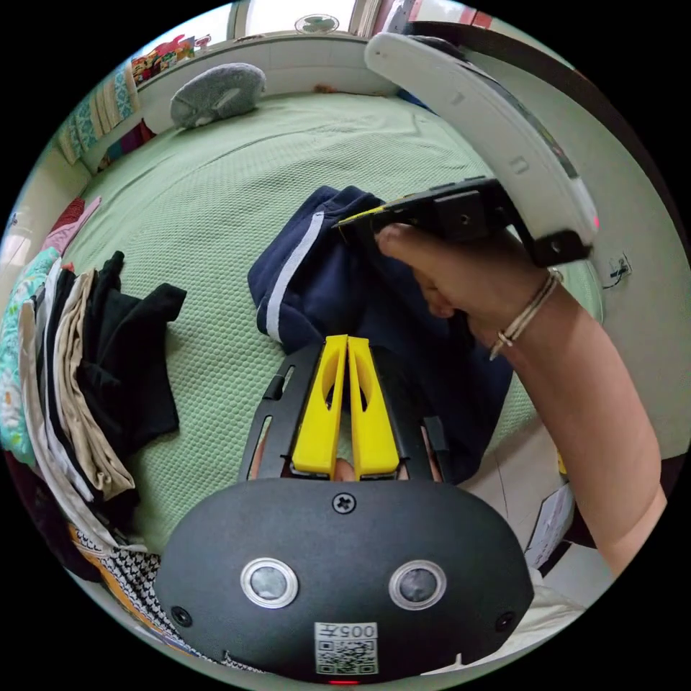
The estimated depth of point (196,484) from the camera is 6.8 inches.
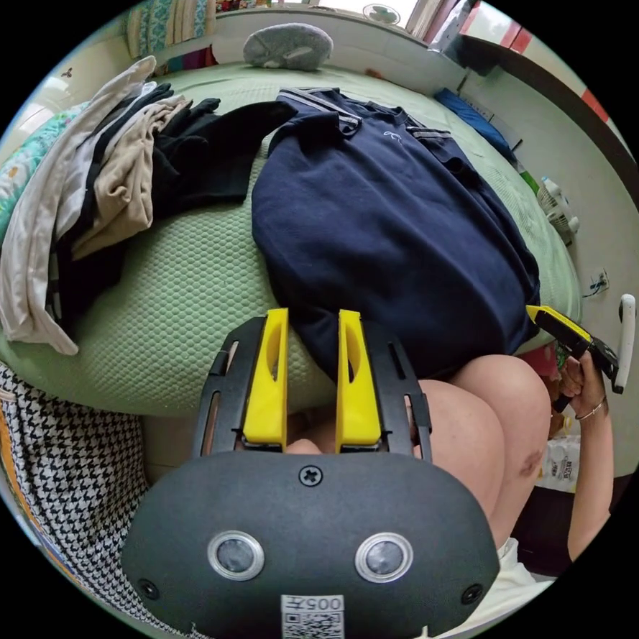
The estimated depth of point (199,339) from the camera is 6.7 inches.
